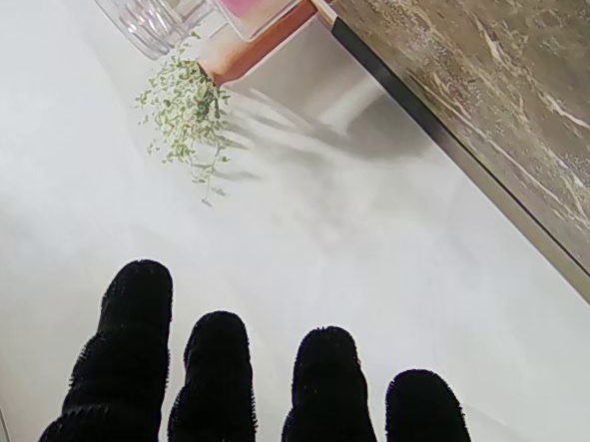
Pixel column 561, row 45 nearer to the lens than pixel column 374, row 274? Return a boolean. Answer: true
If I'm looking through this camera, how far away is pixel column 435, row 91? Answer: 47.0 cm
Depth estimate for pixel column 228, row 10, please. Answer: 17.4 cm
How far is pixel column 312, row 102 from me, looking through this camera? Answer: 67.0 cm
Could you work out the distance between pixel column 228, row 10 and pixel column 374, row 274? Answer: 45.7 cm
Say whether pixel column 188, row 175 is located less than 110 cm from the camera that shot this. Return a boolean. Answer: true
